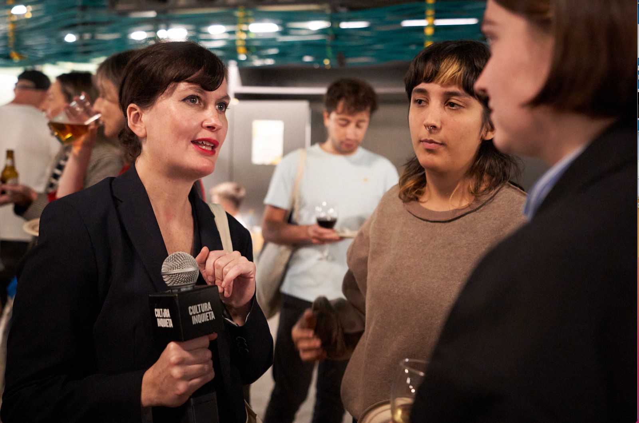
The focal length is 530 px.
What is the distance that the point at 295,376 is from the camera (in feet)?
9.36

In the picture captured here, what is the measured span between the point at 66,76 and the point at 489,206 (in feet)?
8.41

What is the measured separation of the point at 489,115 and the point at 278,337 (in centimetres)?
185

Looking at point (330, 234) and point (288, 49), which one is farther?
point (288, 49)

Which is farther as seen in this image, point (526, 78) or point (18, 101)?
point (18, 101)

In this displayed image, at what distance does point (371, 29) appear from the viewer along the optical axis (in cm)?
396

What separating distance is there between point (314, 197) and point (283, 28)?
1853 millimetres

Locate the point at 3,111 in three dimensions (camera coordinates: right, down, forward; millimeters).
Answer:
(-2157, -682, 3607)

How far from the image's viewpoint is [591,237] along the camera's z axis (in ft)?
2.06

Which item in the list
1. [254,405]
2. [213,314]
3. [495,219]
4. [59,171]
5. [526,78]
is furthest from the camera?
[254,405]

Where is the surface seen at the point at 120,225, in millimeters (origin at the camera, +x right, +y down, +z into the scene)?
(-512, 35, 1358)

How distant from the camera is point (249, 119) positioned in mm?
4879

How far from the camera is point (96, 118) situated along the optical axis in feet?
8.03

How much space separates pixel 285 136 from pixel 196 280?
3730 mm

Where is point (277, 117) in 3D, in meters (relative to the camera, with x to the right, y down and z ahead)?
(-0.39, -0.86, 4.84)

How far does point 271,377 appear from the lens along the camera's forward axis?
12.5 feet

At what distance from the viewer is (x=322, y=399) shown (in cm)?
267

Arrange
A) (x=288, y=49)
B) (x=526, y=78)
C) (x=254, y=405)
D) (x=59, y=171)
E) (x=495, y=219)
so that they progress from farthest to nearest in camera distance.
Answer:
1. (x=288, y=49)
2. (x=254, y=405)
3. (x=59, y=171)
4. (x=495, y=219)
5. (x=526, y=78)

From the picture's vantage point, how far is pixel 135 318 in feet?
4.25

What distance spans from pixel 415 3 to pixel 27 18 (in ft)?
11.3

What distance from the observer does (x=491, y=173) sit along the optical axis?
151 cm

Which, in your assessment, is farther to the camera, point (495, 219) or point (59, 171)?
point (59, 171)

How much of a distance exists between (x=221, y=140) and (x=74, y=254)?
0.50m
